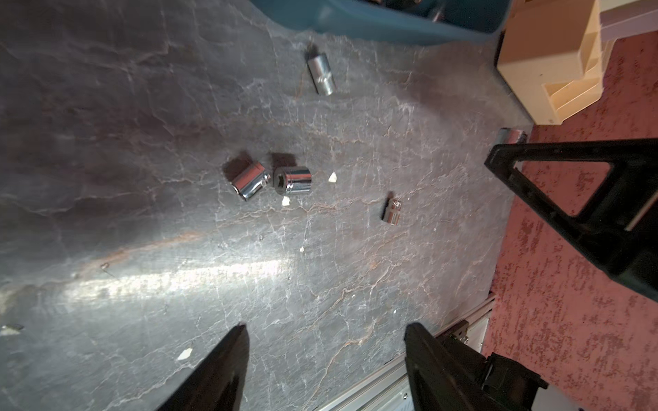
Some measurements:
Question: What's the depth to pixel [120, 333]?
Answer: 13.0 cm

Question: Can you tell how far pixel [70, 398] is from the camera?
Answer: 12.1 cm

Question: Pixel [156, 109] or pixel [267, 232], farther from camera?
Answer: pixel [267, 232]

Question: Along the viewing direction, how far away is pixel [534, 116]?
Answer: 51.7 cm

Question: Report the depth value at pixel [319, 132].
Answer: 18.6 cm

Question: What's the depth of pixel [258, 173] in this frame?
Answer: 14.6 cm

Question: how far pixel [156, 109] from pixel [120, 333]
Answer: 11.7 cm

